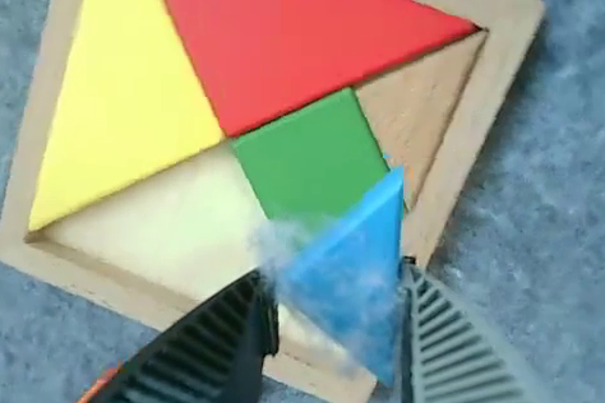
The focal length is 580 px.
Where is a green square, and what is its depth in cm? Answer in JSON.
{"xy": [308, 158], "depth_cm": 15.3}
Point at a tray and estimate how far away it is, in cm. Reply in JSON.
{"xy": [511, 23], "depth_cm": 13.7}
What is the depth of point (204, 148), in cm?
16.0
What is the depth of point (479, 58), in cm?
14.1
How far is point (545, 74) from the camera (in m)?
0.146
